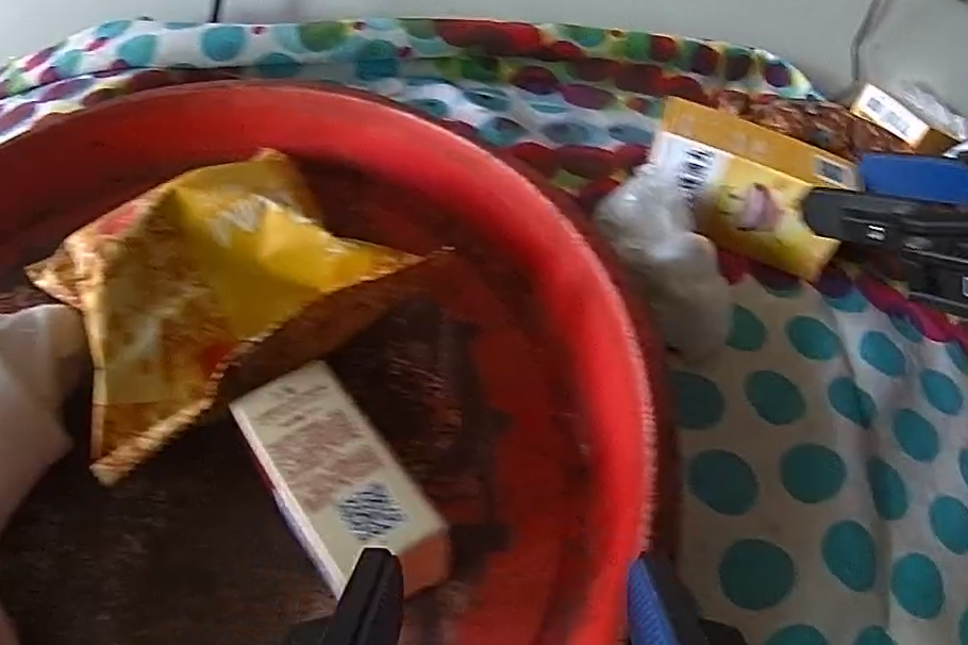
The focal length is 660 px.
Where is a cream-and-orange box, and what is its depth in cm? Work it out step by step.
Pixel: (344, 485)
Endpoints: (288, 522), (395, 456)
Size in pixels = √((395 - 288)² + (522 - 456)²) = 126 px
True size ≈ 3.1 cm
Distance = focal length × true size / size in pixels = 660 × 3.1 / 126 = 16.2 cm
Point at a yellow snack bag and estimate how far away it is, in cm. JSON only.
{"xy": [226, 283], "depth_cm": 17.8}
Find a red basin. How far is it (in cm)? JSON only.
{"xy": [607, 336], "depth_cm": 19.1}
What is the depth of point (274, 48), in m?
0.284
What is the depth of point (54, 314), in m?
0.157
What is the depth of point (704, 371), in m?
0.229
